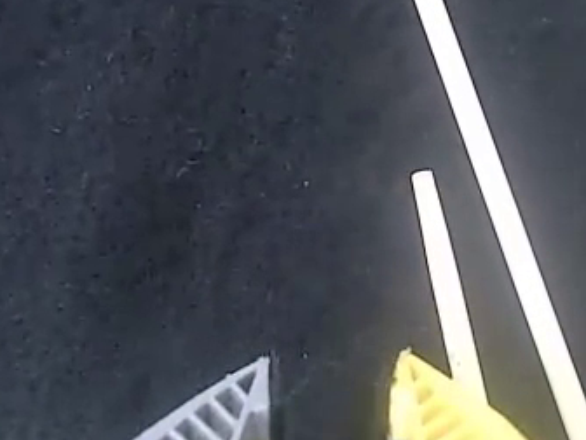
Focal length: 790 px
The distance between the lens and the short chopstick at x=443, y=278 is 160 mm.
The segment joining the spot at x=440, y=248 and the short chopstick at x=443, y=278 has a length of 6 mm.
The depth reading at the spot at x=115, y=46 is 178 mm.
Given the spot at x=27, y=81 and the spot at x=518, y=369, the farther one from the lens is the spot at x=27, y=81.
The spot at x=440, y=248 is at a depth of 161 mm.
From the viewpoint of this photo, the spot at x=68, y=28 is 180 mm away.
